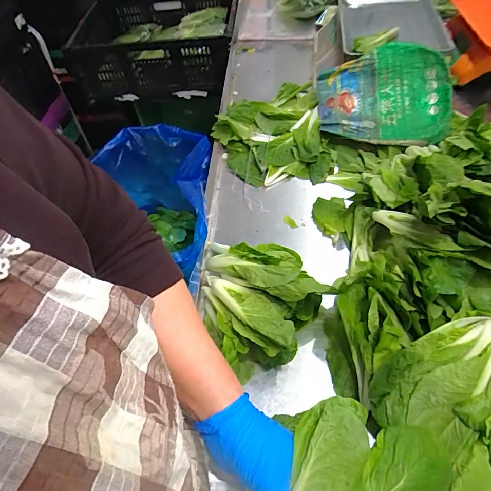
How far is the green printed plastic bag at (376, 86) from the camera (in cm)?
77.9
